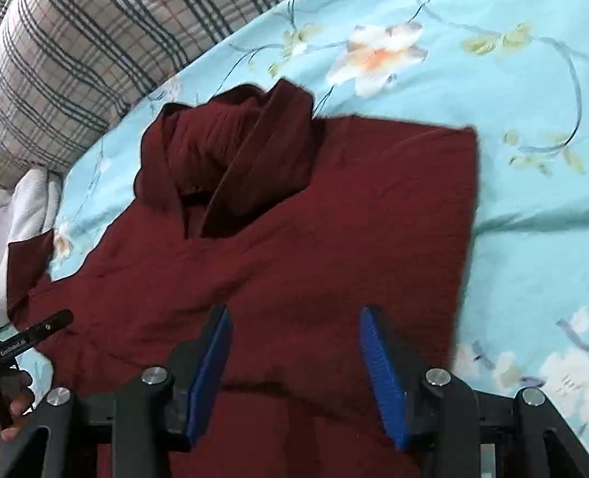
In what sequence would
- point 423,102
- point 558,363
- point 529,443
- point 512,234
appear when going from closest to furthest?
point 529,443 < point 558,363 < point 512,234 < point 423,102

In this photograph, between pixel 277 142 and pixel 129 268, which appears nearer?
pixel 277 142

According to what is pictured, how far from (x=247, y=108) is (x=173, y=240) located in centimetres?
14.8

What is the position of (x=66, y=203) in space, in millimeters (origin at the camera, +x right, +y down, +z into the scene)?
(-447, -65, 548)

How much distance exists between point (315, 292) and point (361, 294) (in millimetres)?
25

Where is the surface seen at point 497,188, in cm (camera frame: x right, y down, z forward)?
(10.5, -2.5, 15.1)

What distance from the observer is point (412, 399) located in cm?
7.2

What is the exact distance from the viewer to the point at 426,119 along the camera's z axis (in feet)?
0.670

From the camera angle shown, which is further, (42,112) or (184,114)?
(42,112)

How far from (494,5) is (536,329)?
27.4 cm

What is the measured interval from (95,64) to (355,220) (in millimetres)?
495

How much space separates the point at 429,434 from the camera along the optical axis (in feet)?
0.209

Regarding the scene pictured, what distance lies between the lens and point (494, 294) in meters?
0.129

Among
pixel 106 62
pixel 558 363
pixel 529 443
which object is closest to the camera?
pixel 529 443

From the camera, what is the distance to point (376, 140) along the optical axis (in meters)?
0.214

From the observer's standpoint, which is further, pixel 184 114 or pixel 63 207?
pixel 63 207

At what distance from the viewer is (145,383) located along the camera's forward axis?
74mm

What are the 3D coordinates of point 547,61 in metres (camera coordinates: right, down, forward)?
(0.175, -0.121, 0.158)

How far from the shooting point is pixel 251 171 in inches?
9.59

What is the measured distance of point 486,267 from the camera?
0.451ft

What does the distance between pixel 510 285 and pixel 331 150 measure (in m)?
0.156

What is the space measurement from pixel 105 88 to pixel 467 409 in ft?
1.975

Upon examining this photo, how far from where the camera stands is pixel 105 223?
437 mm
